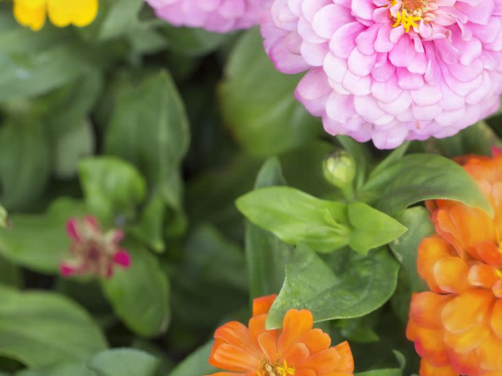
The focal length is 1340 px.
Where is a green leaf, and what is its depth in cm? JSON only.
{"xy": [420, 183], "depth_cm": 42.6}
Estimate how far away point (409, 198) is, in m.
0.42
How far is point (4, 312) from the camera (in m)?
0.50
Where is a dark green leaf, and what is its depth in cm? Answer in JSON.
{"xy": [336, 285], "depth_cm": 42.7}
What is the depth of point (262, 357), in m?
0.41
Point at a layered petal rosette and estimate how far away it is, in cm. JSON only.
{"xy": [399, 12], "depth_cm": 40.0}
